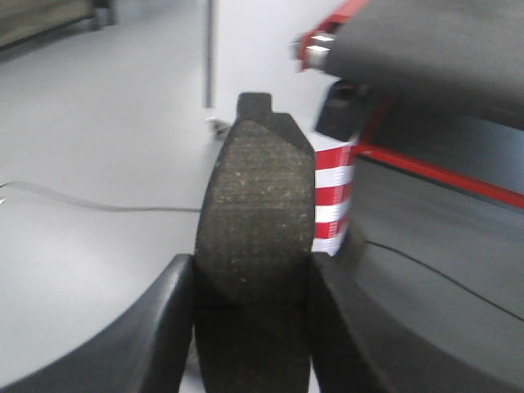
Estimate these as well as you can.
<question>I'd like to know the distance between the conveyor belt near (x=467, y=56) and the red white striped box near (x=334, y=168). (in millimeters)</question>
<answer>They're about 409 mm apart.</answer>
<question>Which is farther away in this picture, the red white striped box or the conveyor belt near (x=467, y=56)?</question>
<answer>The red white striped box lies farther out.</answer>
